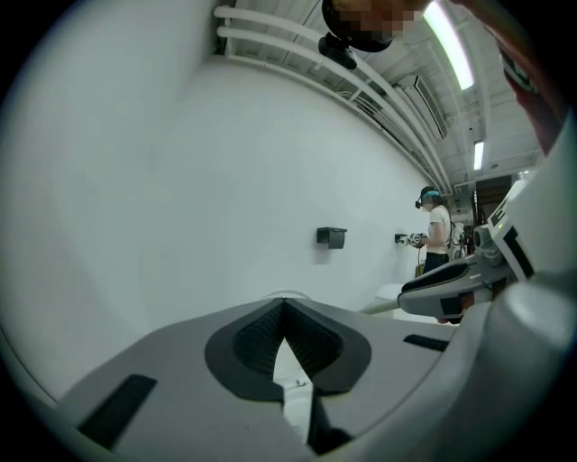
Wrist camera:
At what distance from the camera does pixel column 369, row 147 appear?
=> about 1.248 metres
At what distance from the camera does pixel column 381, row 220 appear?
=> about 1.213 metres
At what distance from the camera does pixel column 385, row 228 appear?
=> about 1.234 metres
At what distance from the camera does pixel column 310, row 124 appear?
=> about 0.928 metres
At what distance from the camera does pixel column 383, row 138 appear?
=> about 1.457 metres
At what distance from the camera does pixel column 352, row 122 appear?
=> about 1.180 metres
